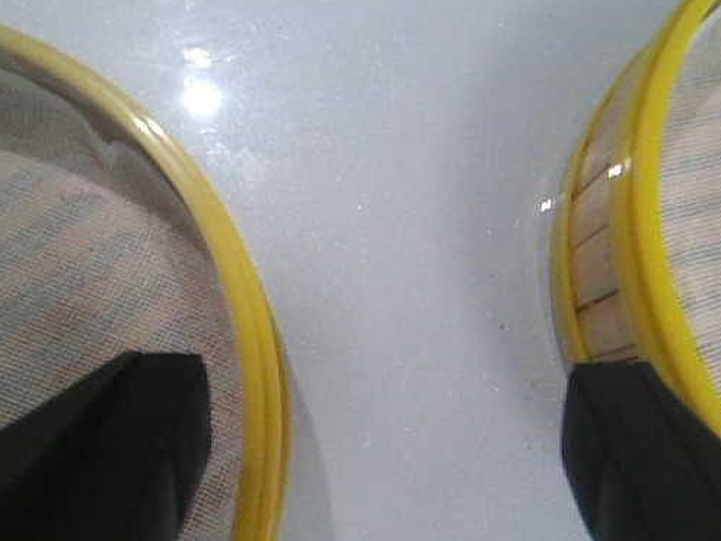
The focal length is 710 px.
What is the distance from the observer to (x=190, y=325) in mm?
192

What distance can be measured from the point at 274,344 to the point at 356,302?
0.069 metres

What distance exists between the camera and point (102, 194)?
0.660 feet

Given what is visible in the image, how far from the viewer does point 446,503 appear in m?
0.217

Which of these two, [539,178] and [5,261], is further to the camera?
[539,178]

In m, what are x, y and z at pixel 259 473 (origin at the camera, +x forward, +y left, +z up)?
(0.155, 0.021, -0.043)

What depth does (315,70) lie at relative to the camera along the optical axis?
0.813ft

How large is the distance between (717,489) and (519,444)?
0.474ft

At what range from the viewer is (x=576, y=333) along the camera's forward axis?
0.705 ft

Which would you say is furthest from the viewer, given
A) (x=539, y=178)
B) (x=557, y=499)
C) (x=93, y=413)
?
(x=539, y=178)

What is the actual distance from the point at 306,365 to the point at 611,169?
0.352 ft

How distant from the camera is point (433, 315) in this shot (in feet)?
0.753

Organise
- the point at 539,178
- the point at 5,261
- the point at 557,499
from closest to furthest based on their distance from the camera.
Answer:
1. the point at 5,261
2. the point at 557,499
3. the point at 539,178

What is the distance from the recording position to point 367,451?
21.9cm

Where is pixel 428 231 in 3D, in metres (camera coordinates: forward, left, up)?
(0.236, -0.023, 0.013)

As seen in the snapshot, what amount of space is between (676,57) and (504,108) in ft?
0.233

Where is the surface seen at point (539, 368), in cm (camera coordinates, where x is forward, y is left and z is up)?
(22.7, -5.7, -3.1)

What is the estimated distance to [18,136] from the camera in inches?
7.95

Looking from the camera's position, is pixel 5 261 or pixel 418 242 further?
pixel 418 242

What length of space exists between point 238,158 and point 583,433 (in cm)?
16.7

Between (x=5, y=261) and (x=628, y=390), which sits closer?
(x=628, y=390)

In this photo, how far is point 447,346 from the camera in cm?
22.7

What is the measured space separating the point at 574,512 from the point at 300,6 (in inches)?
7.53
